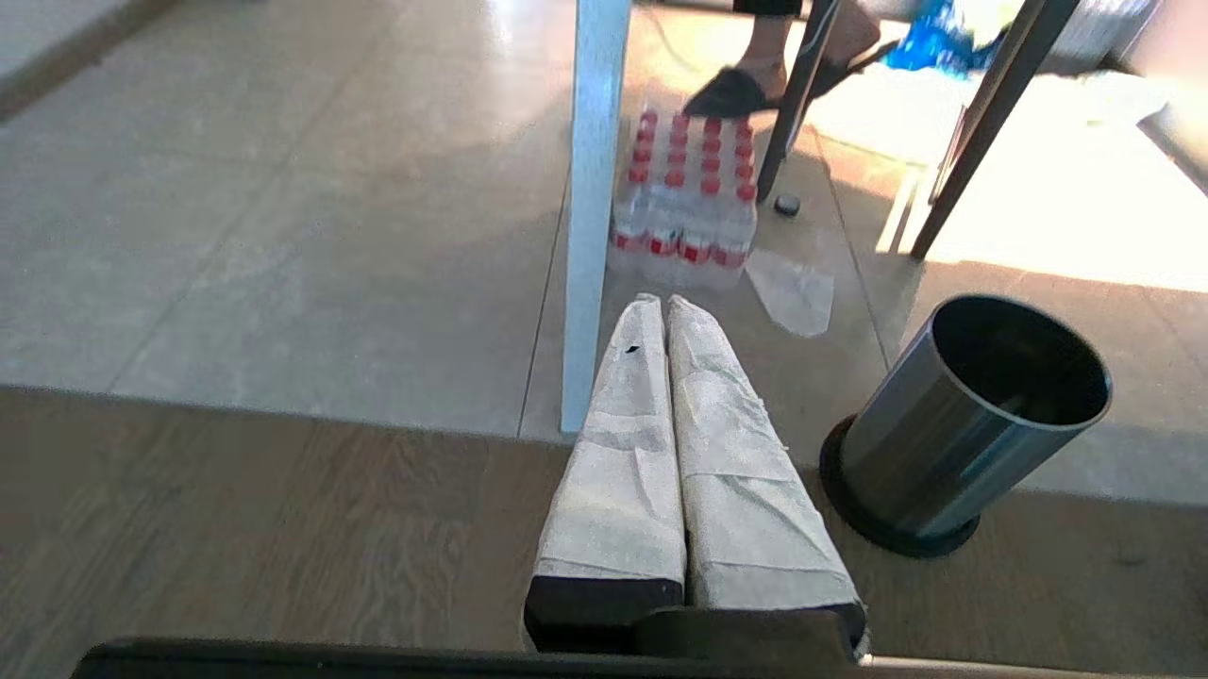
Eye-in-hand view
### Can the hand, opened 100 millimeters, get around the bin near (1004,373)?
no

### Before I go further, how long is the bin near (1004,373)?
approx. 370 millimeters

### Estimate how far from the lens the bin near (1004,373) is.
approx. 794 millimeters

